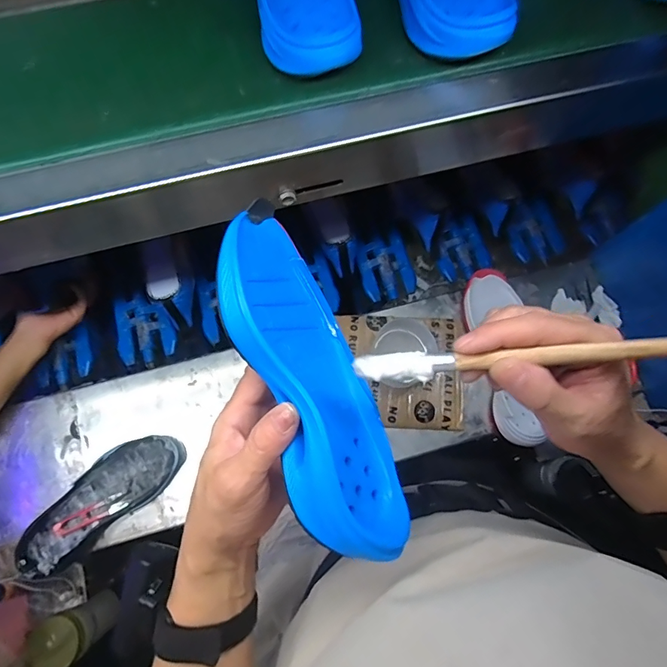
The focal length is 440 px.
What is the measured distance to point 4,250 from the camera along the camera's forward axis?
2.231 ft

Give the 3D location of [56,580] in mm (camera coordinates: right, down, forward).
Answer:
(-409, 365, 650)

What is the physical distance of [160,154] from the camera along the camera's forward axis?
1.132 ft

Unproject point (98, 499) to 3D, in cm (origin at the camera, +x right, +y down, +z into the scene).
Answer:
(-33.7, 23.8, 63.1)

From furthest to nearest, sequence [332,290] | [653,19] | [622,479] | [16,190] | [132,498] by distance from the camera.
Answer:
1. [332,290]
2. [132,498]
3. [653,19]
4. [16,190]
5. [622,479]

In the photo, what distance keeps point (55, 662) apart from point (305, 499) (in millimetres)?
651

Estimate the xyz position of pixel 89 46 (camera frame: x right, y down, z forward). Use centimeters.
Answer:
(-20.5, -24.1, 36.9)

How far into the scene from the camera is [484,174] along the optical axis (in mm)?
777

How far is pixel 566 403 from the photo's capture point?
249 mm

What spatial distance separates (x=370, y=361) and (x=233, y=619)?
0.21 metres

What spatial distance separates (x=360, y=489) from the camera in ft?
0.93

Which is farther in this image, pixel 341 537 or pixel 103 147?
pixel 103 147

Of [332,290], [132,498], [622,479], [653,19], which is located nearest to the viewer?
[622,479]

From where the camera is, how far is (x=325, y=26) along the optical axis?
350 millimetres

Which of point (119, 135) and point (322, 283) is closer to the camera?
point (119, 135)

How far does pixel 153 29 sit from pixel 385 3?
20.5 centimetres

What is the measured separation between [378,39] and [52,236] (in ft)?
1.99

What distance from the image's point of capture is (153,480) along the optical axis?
0.65m

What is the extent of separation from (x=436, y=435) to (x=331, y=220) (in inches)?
15.17

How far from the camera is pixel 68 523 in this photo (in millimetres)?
618

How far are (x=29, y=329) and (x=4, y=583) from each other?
13.94 inches

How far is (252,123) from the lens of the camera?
0.36 metres

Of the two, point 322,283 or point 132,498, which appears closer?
point 132,498
